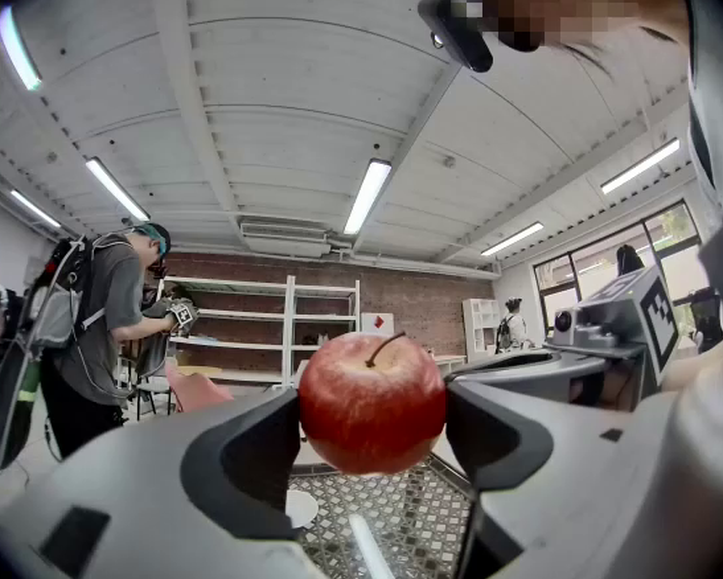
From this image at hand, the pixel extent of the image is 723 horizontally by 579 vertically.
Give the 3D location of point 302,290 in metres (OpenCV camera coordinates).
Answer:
(-0.794, 0.007, 2.608)

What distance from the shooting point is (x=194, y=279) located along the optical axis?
82.46 inches

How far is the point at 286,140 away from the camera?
142.9cm

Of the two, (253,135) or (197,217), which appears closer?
(253,135)

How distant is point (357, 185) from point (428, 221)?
124.4 cm

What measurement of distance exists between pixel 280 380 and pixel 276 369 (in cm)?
51.7

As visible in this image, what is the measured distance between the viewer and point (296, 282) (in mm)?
3061

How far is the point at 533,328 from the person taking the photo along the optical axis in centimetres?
338.5

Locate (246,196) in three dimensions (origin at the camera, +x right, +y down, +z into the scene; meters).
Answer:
(-1.351, -1.102, 2.047)

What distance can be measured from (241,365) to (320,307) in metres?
1.437

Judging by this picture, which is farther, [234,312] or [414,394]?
[234,312]

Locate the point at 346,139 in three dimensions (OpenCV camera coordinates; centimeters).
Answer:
(-12.6, -128.6, 147.8)

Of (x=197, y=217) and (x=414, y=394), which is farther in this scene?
(x=197, y=217)

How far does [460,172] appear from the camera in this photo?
180.4 centimetres

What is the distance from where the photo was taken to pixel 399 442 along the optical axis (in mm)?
82

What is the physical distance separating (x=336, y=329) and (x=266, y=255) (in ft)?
5.188

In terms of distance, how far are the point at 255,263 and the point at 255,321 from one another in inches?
36.32

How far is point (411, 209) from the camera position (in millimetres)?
2476

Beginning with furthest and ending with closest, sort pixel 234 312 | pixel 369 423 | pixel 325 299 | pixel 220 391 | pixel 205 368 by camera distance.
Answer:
pixel 325 299 > pixel 234 312 > pixel 205 368 > pixel 220 391 > pixel 369 423

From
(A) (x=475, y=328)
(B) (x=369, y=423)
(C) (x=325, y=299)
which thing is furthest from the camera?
(A) (x=475, y=328)

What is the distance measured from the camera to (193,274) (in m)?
2.565

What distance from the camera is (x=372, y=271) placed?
11.569ft

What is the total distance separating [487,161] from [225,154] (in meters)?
2.523
